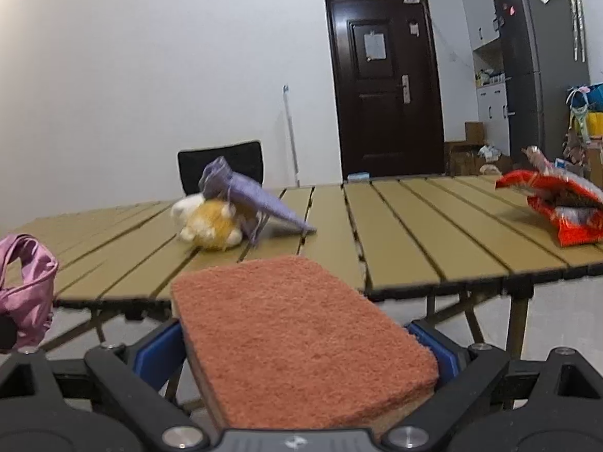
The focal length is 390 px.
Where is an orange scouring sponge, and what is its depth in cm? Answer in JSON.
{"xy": [296, 336], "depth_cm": 11.0}
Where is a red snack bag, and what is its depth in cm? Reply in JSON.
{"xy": [564, 213], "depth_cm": 31.4}
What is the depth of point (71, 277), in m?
0.37
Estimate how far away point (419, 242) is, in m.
0.37
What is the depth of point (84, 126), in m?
1.96
